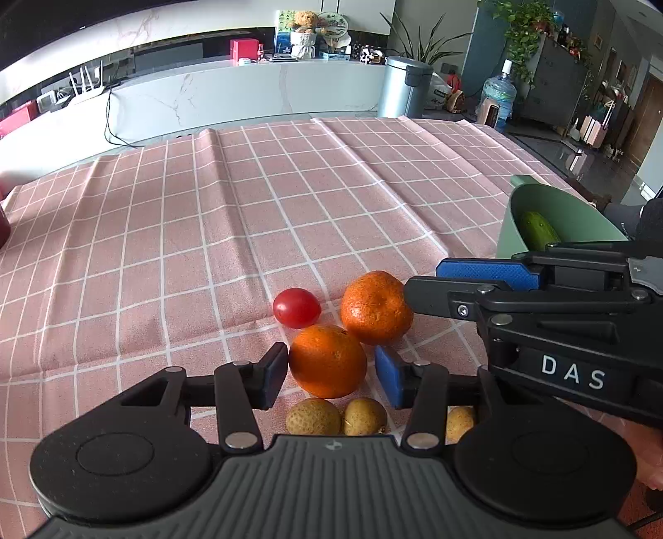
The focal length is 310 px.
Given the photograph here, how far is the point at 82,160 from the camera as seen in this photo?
3.512ft

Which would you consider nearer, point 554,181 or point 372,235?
point 372,235

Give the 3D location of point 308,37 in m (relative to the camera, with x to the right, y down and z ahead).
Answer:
(-0.130, -1.280, 1.283)

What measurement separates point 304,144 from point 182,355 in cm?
30.8

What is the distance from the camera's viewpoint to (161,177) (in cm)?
30.3

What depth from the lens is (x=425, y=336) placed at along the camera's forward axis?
20.5cm

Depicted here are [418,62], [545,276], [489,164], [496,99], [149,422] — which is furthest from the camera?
[496,99]

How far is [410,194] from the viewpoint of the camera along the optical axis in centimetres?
32.4

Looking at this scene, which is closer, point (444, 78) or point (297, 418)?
point (297, 418)

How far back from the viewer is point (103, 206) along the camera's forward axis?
0.861 feet

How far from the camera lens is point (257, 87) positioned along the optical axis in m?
1.30

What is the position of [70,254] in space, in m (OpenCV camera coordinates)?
(-0.249, -0.022, 0.214)

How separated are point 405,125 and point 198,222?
39.4cm

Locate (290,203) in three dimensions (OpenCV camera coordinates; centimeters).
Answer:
(-4.1, -7.1, 28.9)

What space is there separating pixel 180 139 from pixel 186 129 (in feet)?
3.87

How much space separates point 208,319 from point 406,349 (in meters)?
0.13

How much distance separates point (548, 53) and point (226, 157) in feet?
9.59

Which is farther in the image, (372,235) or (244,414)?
(372,235)

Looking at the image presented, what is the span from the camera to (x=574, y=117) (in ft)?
7.77

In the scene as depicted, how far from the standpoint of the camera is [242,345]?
0.19 m

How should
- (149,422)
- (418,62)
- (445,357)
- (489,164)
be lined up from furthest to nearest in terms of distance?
1. (418,62)
2. (489,164)
3. (445,357)
4. (149,422)

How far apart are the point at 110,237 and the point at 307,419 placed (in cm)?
24.2

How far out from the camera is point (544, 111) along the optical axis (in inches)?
84.48
